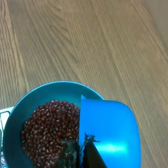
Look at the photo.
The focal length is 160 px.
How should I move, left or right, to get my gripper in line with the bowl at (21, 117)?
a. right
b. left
b.
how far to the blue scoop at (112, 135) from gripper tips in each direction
Right by 2 centimeters, up by 0 centimeters and forward by 1 centimeter.
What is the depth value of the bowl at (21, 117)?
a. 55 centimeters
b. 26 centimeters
b.
